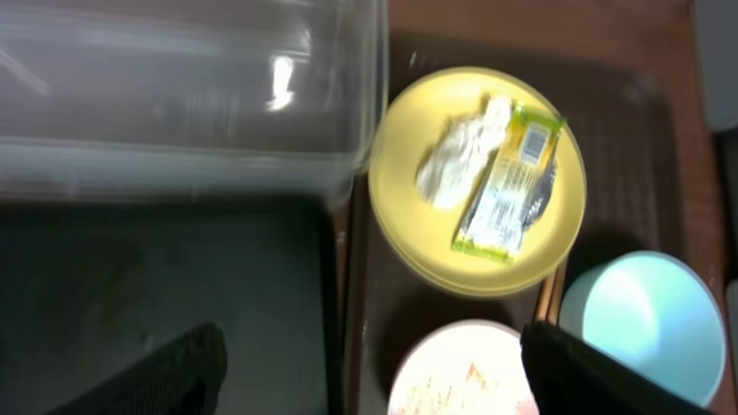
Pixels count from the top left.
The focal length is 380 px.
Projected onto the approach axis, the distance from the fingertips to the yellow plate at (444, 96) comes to ten inches.
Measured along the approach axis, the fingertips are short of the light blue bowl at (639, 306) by seven inches.
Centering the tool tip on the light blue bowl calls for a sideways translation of nine inches right.
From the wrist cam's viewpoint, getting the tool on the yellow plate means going up.
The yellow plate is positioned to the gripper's right.
